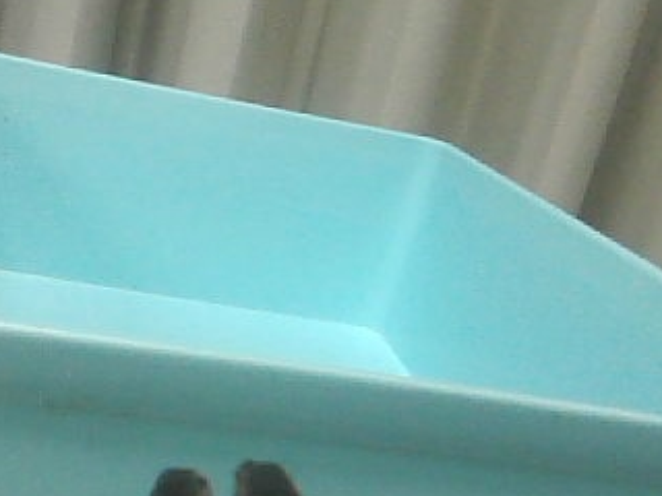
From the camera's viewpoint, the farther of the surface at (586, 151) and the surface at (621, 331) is the surface at (586, 151).
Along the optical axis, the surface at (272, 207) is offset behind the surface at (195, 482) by 0.375 m.
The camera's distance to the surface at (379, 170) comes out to 0.487 m.
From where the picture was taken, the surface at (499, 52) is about 0.723 m away.
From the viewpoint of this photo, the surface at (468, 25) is 0.694 m away.
